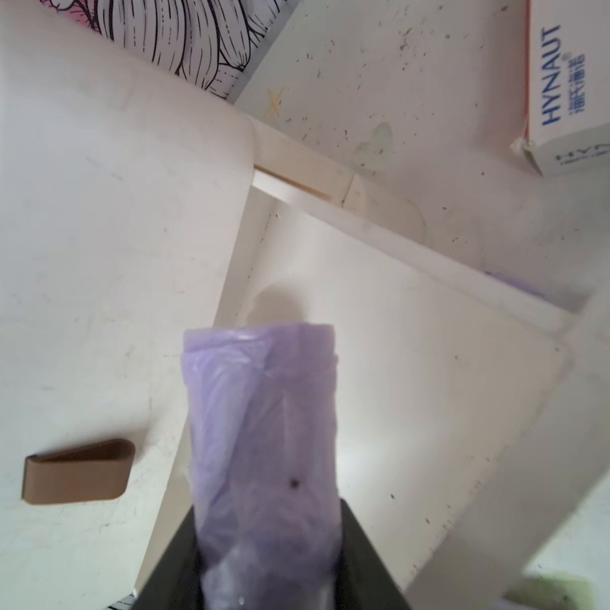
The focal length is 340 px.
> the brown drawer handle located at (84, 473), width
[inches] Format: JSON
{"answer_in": 0.8}
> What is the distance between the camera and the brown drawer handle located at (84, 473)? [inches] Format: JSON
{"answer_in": 5.2}
